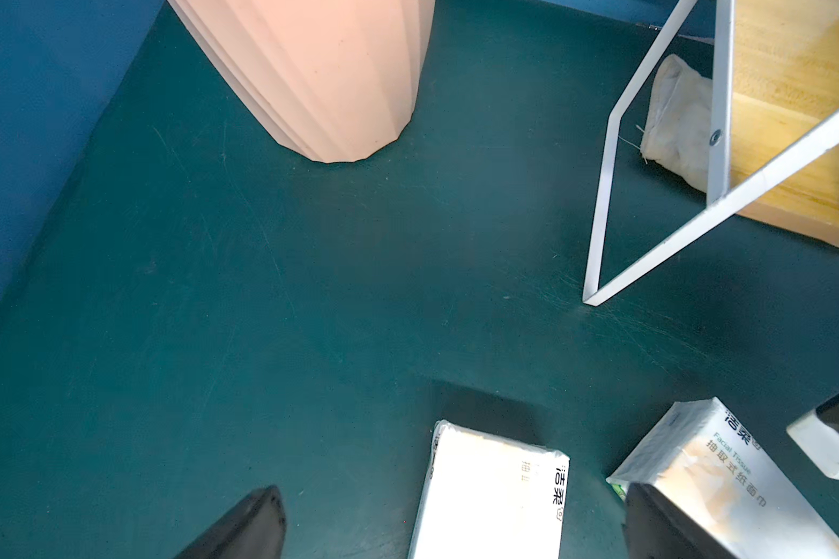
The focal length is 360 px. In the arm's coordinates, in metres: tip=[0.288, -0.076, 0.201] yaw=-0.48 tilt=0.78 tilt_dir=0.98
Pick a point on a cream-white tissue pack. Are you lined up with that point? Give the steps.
Cream-white tissue pack: pixel (491, 508)
Going straight down, the gripper lands at: (427, 428)
Error right in the picture ~ 0.039 m
Error up in the picture ~ -0.040 m
Picture right, in the arm's axes = (cos(yaw), sin(yaw)) = (cos(-0.48), sin(-0.48)) = (0.887, -0.462)
Picture up, in the arm's axes = (-sin(yaw), cos(yaw)) = (0.462, 0.887)
Move = error right * picture right + error up * picture up = 0.039 * (0.887, -0.462) + (-0.040) * (0.462, 0.887) = (0.016, -0.053) m
Goal = tip + move = (0.288, -0.076) + (0.016, -0.053) = (0.304, -0.129) m
Distance to move = sqrt(0.016**2 + (-0.053)**2) = 0.055 m
Lined up (within 0.02 m)? 0.055 >= 0.02, so no
